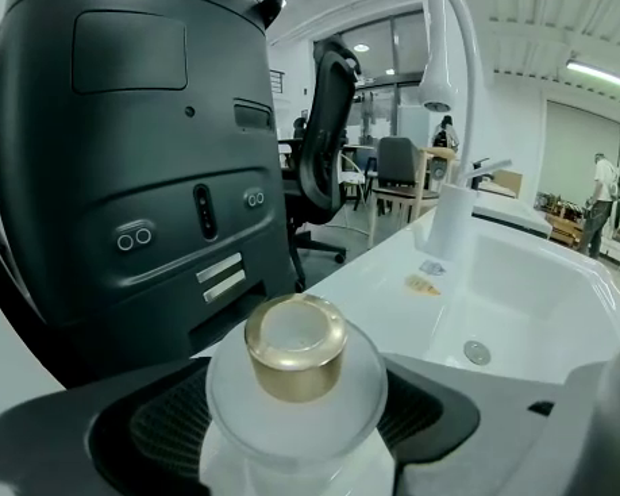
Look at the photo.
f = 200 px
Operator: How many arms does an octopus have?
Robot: Eight
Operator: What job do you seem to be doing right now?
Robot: I seem to be handling a frosted white container with a gold-coloured rim next to a sink.
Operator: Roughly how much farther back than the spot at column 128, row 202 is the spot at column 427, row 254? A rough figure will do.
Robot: 10 centimetres.
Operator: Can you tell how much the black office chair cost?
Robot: No, I can't tell its price from the photo.
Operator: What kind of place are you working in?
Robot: An indoor workspace with a white sink
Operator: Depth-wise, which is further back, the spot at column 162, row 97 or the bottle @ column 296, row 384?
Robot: The spot at column 162, row 97.
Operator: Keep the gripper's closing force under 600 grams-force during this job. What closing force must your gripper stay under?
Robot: 600 grams-force
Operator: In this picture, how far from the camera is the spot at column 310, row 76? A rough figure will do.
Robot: 548 centimetres.
